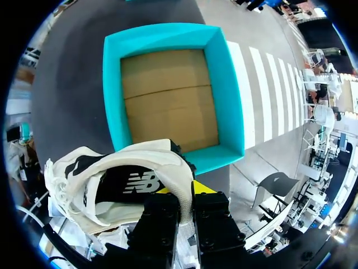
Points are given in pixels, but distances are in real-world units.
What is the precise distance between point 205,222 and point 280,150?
2437 millimetres

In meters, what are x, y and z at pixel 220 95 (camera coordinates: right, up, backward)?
(0.100, 0.129, -0.329)

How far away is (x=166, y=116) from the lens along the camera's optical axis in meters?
0.355

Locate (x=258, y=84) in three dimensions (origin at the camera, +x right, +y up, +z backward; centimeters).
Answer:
(101.3, 75.5, -131.5)

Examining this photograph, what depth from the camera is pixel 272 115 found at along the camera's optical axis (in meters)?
1.476

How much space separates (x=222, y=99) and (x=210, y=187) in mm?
343

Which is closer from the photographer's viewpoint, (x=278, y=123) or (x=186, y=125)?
(x=186, y=125)

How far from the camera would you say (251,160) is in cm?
150.8

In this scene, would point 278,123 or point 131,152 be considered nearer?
point 131,152

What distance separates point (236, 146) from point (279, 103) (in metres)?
1.959

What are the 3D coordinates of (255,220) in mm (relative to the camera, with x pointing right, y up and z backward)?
(1673, -2002, -1994)

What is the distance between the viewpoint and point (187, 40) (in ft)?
0.876

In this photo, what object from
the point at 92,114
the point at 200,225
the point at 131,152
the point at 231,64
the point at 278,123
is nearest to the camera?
the point at 200,225

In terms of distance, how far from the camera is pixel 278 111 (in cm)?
151.2

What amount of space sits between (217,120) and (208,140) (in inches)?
2.98

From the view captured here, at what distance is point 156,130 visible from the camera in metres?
0.357

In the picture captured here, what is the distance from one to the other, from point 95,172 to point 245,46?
1.974 metres

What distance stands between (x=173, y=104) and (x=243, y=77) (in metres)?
1.346

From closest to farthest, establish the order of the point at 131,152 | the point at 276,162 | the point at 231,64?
1. the point at 131,152
2. the point at 231,64
3. the point at 276,162

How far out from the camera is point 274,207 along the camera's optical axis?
2.156m

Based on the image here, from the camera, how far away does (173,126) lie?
0.366 metres

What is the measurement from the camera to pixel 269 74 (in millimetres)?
1344
